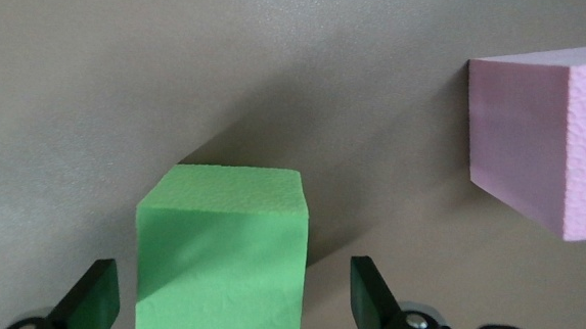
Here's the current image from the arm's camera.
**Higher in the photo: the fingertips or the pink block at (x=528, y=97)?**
The pink block at (x=528, y=97) is higher in the photo.

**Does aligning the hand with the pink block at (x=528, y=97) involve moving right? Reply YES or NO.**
YES

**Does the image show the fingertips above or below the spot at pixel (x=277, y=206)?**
The fingertips appear below the spot at pixel (x=277, y=206) in the image.

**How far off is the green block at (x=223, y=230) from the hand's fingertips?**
Looks like 3.4 cm.

